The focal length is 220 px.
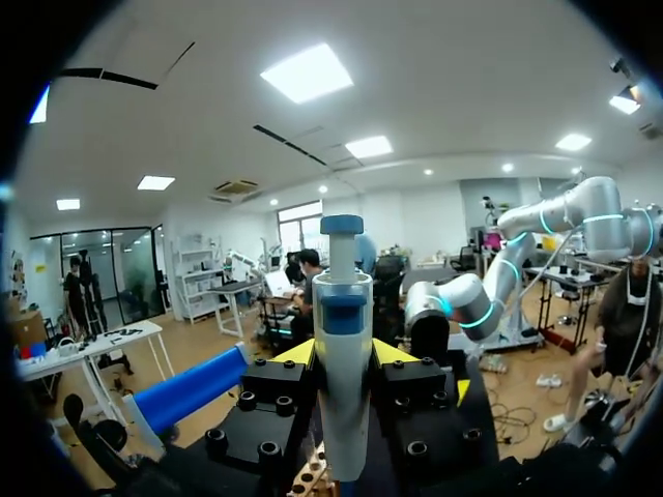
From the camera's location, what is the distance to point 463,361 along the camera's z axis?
30.9cm

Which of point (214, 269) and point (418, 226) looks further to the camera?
point (418, 226)

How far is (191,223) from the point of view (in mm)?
4011

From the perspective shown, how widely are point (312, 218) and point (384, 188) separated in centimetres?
211.5

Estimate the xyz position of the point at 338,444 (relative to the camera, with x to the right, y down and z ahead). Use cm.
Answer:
(-0.2, 9.5, 8.3)

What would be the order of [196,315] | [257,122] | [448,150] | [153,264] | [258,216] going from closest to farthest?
[257,122] → [448,150] → [196,315] → [153,264] → [258,216]

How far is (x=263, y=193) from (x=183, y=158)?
237.6 cm

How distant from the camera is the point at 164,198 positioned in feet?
10.582

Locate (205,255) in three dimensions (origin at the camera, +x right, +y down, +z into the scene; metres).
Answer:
(-3.111, -0.098, 4.316)

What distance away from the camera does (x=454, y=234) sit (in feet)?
15.718

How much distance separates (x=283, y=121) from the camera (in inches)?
80.45

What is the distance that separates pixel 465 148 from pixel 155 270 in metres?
7.325

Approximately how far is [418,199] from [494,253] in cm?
222.9

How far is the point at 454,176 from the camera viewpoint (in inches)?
170.67

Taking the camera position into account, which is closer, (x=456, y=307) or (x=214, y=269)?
(x=456, y=307)

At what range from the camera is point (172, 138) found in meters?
1.623

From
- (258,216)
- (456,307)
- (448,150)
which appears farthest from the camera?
(258,216)

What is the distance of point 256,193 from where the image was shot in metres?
4.528

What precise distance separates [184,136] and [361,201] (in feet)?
14.316

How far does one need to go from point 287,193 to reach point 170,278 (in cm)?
328.2

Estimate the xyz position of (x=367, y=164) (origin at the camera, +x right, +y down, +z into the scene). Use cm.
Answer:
(44.9, -174.0, 373.5)

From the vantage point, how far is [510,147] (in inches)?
103.76

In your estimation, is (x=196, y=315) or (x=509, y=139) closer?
(x=509, y=139)
